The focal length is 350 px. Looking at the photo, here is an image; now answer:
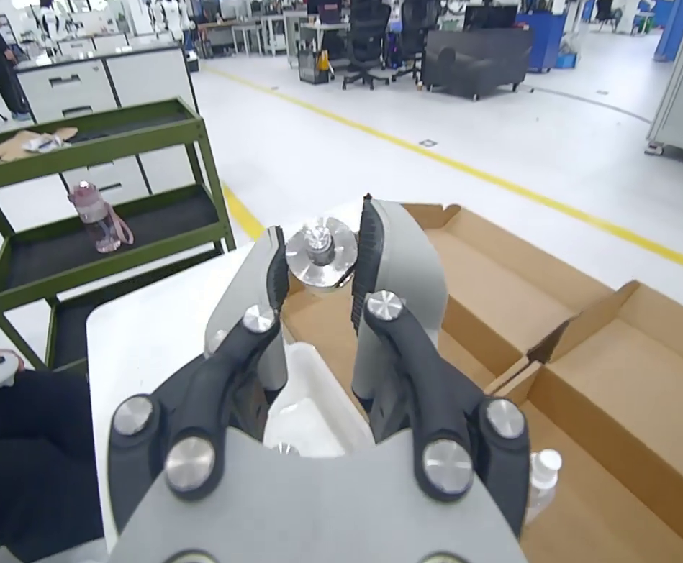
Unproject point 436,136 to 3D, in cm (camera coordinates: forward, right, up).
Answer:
(243.0, 69.6, 107.4)

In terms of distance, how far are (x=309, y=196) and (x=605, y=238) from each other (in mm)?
1463

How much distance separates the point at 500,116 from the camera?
2662 mm

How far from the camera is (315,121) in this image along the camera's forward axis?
2864 millimetres

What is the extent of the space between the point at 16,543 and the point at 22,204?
233.9cm

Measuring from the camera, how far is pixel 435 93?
3.262m

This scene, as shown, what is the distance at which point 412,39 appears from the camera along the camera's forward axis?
3.365m

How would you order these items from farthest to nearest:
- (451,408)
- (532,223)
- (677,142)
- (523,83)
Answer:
(523,83)
(677,142)
(532,223)
(451,408)

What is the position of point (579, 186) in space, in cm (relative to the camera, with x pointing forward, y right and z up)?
(180.4, 130.4, 51.3)

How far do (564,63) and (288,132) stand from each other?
135.05 inches

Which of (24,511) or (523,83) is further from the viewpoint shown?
(523,83)

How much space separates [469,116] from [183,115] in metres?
2.476

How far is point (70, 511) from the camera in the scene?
0.580 meters

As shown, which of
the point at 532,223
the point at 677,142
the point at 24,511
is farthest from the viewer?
the point at 677,142

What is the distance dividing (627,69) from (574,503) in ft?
16.636

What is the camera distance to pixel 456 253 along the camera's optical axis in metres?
0.602

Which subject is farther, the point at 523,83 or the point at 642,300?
the point at 523,83

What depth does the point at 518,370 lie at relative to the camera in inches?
15.59

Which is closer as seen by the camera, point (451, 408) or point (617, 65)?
point (451, 408)

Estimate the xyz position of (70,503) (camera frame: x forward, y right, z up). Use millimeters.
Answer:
(582, -448, -370)

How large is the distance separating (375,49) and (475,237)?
3781mm

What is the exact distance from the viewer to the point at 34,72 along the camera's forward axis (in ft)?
3.976

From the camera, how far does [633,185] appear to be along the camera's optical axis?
1.774 meters
